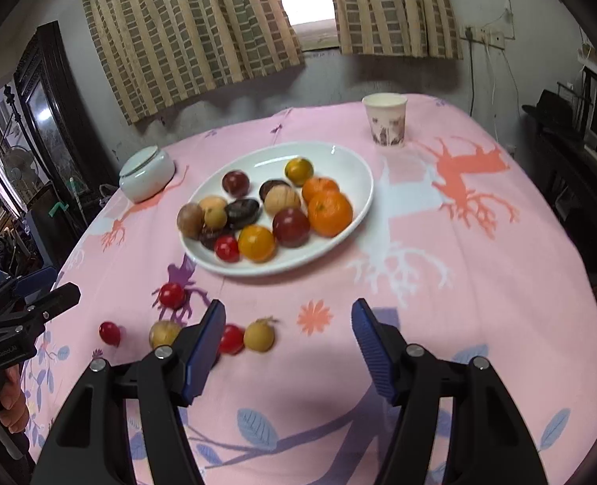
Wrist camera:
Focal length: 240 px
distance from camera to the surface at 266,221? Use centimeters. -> 30.2
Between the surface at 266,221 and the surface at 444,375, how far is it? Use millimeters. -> 265
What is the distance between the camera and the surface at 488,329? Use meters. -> 0.151
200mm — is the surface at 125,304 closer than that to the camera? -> no
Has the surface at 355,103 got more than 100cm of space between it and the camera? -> no
